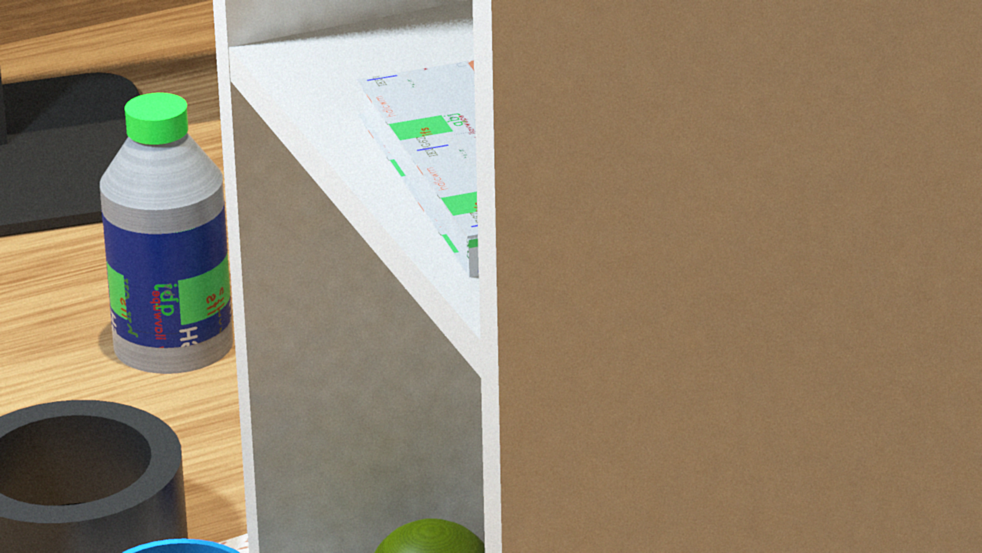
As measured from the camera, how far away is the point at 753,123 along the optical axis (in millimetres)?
1103

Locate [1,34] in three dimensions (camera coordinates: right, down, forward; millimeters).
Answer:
(-615, -303, 4177)

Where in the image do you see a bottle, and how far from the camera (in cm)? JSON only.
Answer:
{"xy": [166, 243], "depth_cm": 162.2}

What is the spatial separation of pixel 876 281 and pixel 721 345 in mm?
61

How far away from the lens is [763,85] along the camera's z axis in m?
1.098

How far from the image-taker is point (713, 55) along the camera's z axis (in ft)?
3.557

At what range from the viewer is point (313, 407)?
1417 millimetres

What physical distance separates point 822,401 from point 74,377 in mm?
585

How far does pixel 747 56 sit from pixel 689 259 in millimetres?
74

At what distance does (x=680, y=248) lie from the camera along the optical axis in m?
1.114

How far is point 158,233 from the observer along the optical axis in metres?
1.619

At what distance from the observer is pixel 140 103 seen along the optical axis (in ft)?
5.323

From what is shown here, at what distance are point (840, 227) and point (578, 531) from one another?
0.455 feet

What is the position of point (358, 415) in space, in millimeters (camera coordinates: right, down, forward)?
(-57, 60, 1428)

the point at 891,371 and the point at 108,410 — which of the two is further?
the point at 108,410

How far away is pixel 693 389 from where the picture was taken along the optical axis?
45.03 inches

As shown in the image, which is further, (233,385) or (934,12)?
(233,385)

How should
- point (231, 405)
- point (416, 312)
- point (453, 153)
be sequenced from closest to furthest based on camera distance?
point (453, 153), point (416, 312), point (231, 405)
